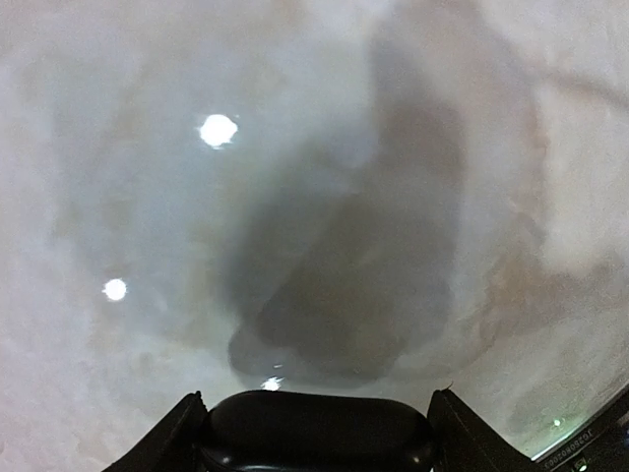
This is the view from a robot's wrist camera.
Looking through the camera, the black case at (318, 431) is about 7 cm away.
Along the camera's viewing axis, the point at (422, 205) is 9 cm out.
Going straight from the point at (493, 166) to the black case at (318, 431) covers 8 cm.
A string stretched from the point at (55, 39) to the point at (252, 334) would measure 12 cm.
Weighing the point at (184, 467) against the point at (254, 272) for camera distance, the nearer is the point at (184, 467).
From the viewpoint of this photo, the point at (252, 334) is 11 cm away.
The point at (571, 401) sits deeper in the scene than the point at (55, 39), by 5 cm.
